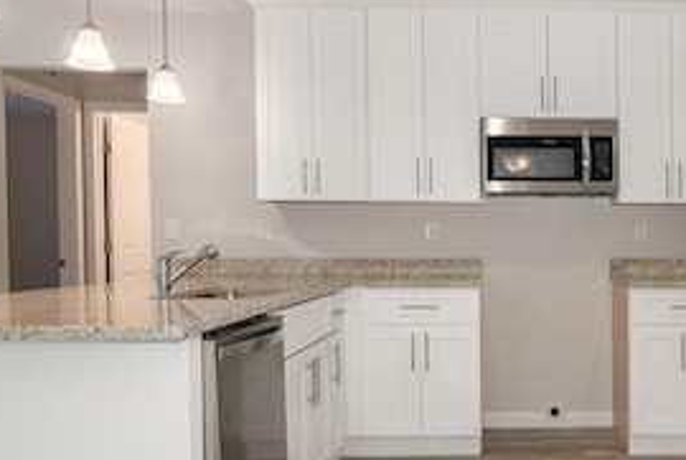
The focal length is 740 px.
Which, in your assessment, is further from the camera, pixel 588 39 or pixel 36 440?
pixel 588 39

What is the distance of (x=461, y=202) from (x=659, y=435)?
1675 millimetres

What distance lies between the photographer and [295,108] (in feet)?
14.2

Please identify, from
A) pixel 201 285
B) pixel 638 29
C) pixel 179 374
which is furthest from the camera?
pixel 201 285

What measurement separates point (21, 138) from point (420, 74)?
475cm

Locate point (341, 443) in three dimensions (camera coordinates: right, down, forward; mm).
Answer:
(33, 1081, 3947)

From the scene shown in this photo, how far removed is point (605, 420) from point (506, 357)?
722 millimetres

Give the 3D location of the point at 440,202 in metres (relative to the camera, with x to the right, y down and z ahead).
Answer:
(0.58, -0.16, 4.23)

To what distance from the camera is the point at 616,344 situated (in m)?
4.17

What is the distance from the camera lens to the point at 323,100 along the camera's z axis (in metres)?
4.30

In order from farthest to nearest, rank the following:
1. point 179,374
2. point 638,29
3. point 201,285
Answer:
point 201,285
point 638,29
point 179,374

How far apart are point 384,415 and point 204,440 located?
6.34 ft

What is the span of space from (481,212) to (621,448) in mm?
1592

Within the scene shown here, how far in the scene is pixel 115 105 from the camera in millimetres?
6767

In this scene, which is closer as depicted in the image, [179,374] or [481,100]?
[179,374]

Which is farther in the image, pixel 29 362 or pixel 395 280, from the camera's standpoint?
pixel 395 280

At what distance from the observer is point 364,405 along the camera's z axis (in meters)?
4.04

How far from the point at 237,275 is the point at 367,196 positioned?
3.26 feet

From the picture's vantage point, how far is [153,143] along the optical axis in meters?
4.91

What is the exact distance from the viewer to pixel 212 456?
2243 millimetres

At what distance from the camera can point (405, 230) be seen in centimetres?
462

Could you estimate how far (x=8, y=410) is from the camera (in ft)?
7.27

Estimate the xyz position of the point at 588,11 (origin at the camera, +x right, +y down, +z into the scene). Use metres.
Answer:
(1.38, -1.24, 3.95)
